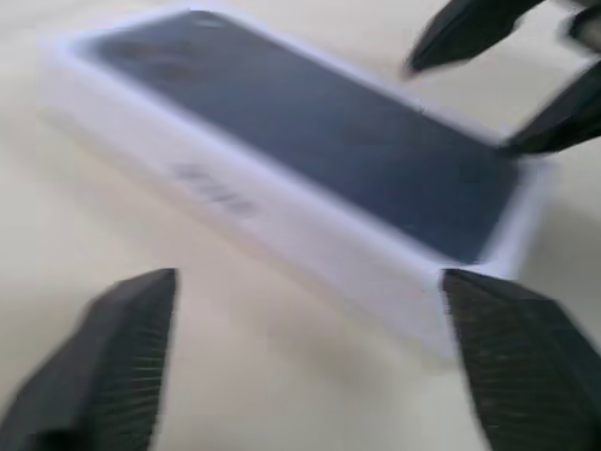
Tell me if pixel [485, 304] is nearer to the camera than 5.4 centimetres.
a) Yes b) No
b) No
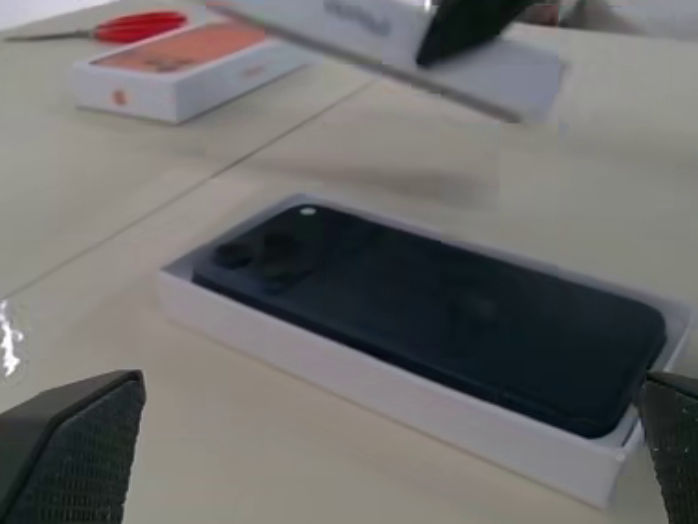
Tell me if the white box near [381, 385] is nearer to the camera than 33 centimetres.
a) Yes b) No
a) Yes
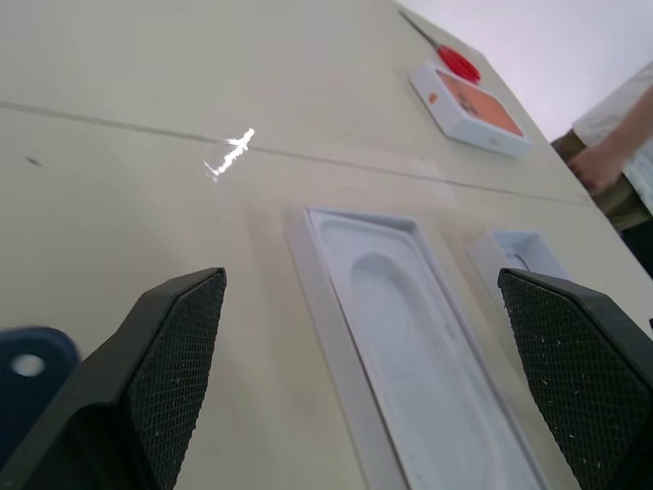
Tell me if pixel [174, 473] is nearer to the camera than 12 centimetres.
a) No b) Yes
b) Yes
